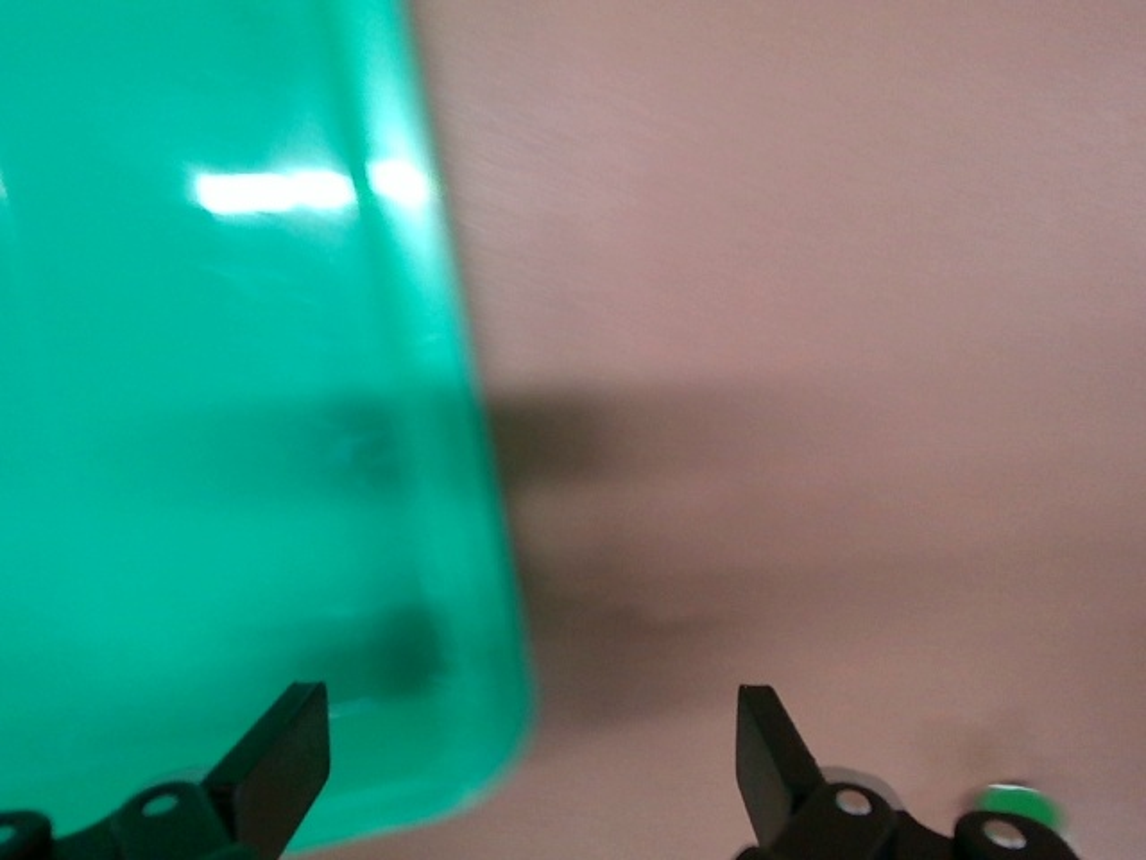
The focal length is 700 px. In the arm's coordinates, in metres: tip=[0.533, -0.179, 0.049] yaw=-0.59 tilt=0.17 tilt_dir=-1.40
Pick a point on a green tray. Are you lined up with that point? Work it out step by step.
Green tray: at (248, 491)
Spot straight below the gripper: (524, 596)
Error right in the picture ≈ -0.080 m
Error up in the picture ≈ 0.039 m
Picture right, in the arm's axes = (cos(yaw), sin(yaw)) = (cos(-0.59), sin(-0.59)) = (0.831, -0.556)
Picture up, in the arm's axes = (-sin(yaw), cos(yaw)) = (0.556, 0.831)
Move = error right · picture right + error up · picture up = -0.080 · (0.831, -0.556) + 0.039 · (0.556, 0.831) = (-0.045, 0.077) m
Target = tip + move = (0.533, -0.179) + (-0.045, 0.077) = (0.488, -0.102) m
Distance to move = √((-0.045)² + 0.077²) = 0.089 m
Lined up (within 0.02 m)? 0.089 ≥ 0.02, so no
